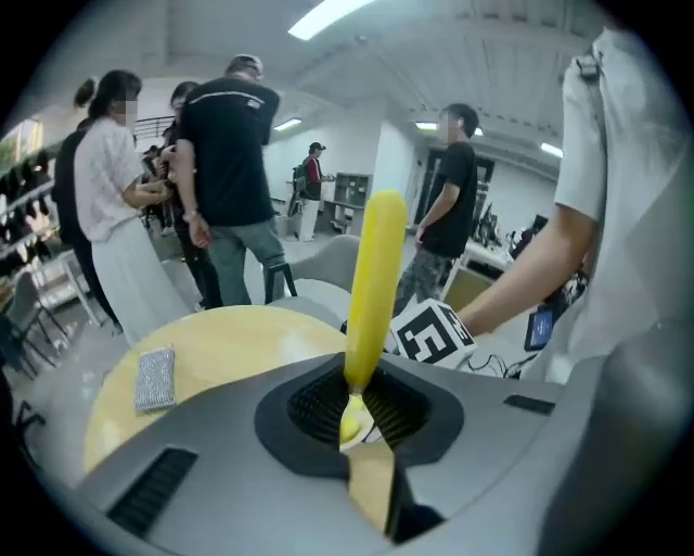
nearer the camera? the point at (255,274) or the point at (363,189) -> Closer: the point at (255,274)
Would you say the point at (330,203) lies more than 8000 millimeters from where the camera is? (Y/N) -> N
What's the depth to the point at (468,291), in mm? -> Looks like 1494 millimeters.
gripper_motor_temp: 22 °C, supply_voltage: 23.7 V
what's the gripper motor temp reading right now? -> The gripper motor temperature is 22 °C.
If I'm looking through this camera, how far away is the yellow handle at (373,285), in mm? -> Around 76 millimeters.
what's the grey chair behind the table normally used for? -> sitting on
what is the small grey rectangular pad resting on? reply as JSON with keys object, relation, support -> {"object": "grey rectangular pad", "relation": "on", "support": "round wooden-coloured table"}
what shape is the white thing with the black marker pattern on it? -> a cube
